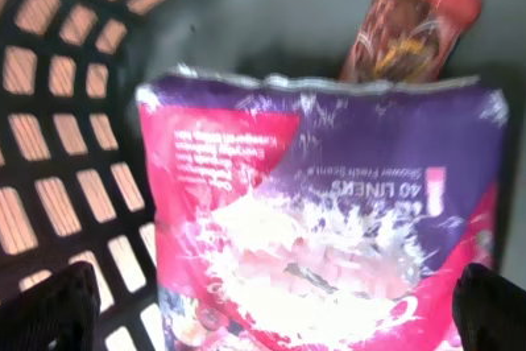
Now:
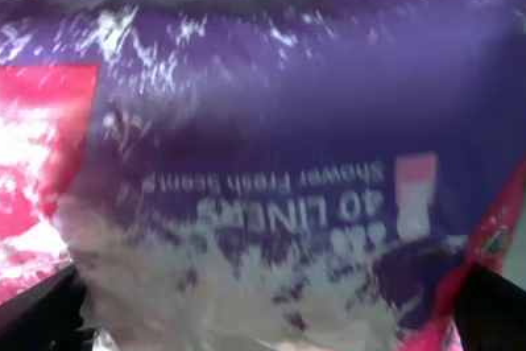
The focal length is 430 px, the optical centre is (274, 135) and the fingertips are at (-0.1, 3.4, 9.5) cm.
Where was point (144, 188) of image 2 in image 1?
[308, 172]
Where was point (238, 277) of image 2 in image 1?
[346, 222]
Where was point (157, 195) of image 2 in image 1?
[313, 176]
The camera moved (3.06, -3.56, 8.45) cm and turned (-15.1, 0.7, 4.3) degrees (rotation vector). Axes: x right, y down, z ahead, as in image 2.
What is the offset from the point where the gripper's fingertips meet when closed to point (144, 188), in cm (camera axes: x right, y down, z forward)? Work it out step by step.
In image 1: (308, 172)
Lens distortion: small
Corrected for the turn = (308, 172) rotated by (15.1, -0.7, -4.3) degrees = (302, 55)
Shift in x = 302 - 144 = 158 px
Pixels from centre = 302 - 274 = 28 px
Depth = (focal length * move right - pixels from centre * move ahead) / shift = (430 * 3.06 - 28 * 8.45) / 158 = (1315.8 - 236.6) / 158 = 1079.2 / 158 = 6.8 cm
Right of the camera = (x - centre x) * depth / focal length = (144 - 274) * 6.8 / 430 = -2.1 cm
Down from the camera = (y - centre y) * depth / focal length = (188 - 135) * 6.8 / 430 = 0.8 cm
From the fingertips = (right, down, depth) - fingertips = (-2.1, 0.8, 6.8) - (-0.1, 3.4, 9.5) = (-2.0, -2.6, -2.7) cm
Between the fingers? no
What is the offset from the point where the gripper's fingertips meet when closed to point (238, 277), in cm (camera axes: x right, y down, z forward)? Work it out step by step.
In image 1: (346, 222)
Lens distortion: small
Corrected for the turn = (346, 222) rotated by (15.1, -0.7, -4.3) degrees = (341, 102)
Shift in y = 102 - 277 = -175 px
Pixels from centre = 102 - 135 = -33 px
Depth = (focal length * move down - pixels from centre * move ahead) / shift = (430 * (-3.56) - (-33) * 8.45) / (-175) = (-1530.8 - (-278.85)) / (-175) = -1251.95 / (-175) = 7.2 cm
Right of the camera = (x - centre x) * depth / focal length = (238 - 274) * 7.2 / 430 = -0.6 cm
Down from the camera = (y - centre y) * depth / focal length = (277 - 135) * 7.2 / 430 = 2.4 cm
From the fingertips = (right, down, depth) - fingertips = (-0.6, 2.4, 7.2) - (-0.1, 3.4, 9.5) = (-0.5, -1.0, -2.3) cm
Between the fingers? no
